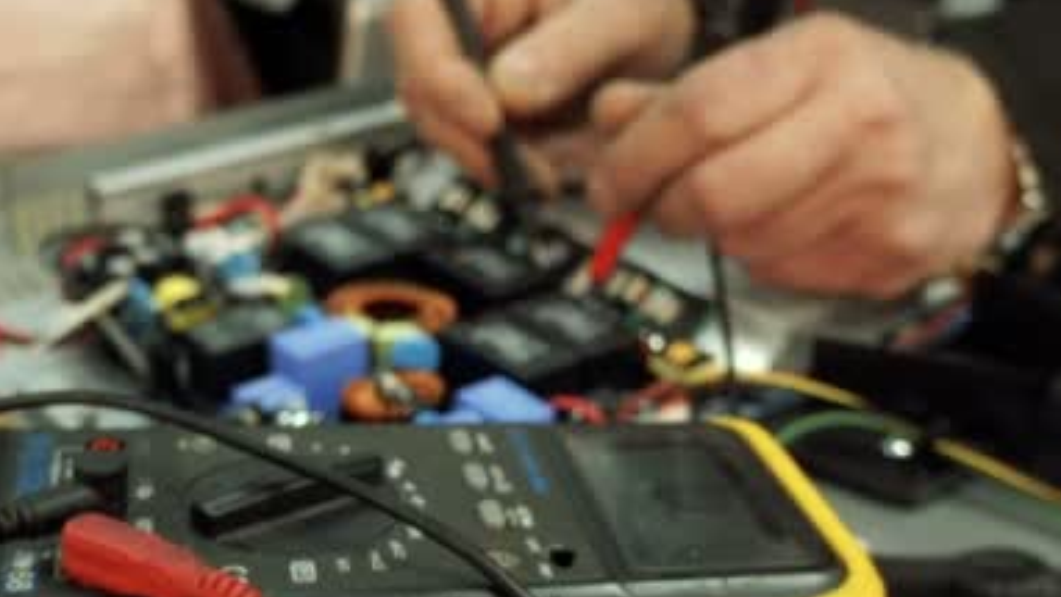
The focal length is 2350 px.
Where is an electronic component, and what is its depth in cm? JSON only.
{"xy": [548, 345], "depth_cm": 57.4}
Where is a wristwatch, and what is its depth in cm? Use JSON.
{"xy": [1023, 206], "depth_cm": 63.1}
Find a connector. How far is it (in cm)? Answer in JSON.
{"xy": [992, 595], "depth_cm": 52.1}
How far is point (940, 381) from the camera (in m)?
0.577
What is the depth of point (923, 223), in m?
0.608
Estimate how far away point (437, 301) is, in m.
0.604
